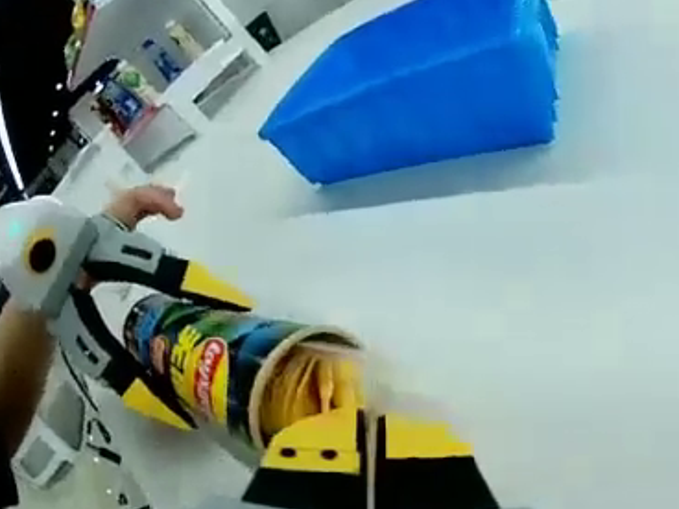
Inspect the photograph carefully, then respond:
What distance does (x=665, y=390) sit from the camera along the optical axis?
0.097 metres

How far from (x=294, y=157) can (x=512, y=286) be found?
218 mm

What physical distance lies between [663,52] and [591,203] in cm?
15.1

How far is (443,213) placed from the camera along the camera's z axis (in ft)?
0.749

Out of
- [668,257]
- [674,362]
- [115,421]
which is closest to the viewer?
[674,362]

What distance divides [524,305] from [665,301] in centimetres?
6.5

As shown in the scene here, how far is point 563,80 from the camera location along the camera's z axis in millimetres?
225

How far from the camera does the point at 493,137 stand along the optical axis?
0.717 feet

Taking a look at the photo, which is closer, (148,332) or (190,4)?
(148,332)

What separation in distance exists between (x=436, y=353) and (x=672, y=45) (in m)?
0.269

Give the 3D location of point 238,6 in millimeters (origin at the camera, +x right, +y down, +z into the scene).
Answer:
(-832, -1896, 2505)

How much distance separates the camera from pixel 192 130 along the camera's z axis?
1.045m

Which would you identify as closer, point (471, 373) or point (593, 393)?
point (593, 393)

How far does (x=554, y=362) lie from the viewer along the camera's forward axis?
136 millimetres

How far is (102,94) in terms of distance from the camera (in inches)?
46.77

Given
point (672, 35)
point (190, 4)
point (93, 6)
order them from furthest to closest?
1. point (190, 4)
2. point (93, 6)
3. point (672, 35)

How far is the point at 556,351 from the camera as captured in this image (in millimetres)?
138

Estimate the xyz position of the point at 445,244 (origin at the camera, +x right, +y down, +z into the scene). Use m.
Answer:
(0.059, -0.005, 0.213)

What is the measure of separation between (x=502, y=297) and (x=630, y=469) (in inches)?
3.91

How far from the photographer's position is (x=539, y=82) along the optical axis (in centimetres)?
17.7

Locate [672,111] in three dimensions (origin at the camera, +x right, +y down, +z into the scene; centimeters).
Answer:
(18.8, -7.8, 14.9)

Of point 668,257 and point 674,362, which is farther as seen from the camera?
point 668,257

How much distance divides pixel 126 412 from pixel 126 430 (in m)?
0.026
